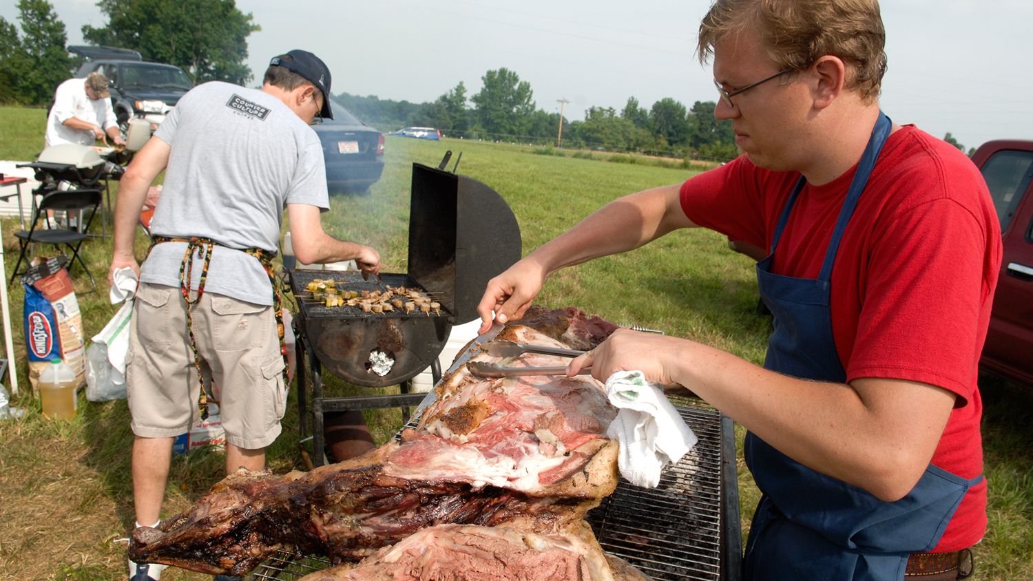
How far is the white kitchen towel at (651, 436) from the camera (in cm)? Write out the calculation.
Endpoints: (611, 375), (676, 463)
Real size ≈ 28.9 cm
Size in the image = √((676 - 611)² + (463 - 375)²) = 109 px
Focal length ≈ 600 px
Depth = focal length · real size / size in the image = 600 · 28.9 / 109 = 159.1 cm
